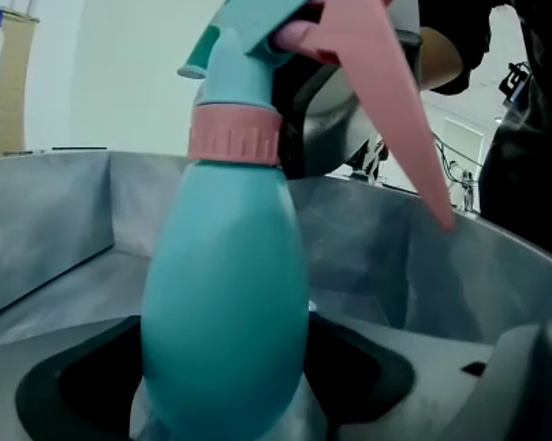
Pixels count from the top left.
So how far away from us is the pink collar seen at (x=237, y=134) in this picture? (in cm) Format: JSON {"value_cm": 5.6}
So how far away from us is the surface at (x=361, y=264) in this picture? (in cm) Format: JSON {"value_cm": 22.6}
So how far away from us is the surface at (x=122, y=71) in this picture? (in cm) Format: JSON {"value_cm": 44.6}
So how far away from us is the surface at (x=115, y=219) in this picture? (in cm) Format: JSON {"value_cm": 21.1}
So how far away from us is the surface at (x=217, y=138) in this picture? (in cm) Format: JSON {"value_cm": 5.6}
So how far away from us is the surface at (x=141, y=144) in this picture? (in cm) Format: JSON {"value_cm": 64.7}
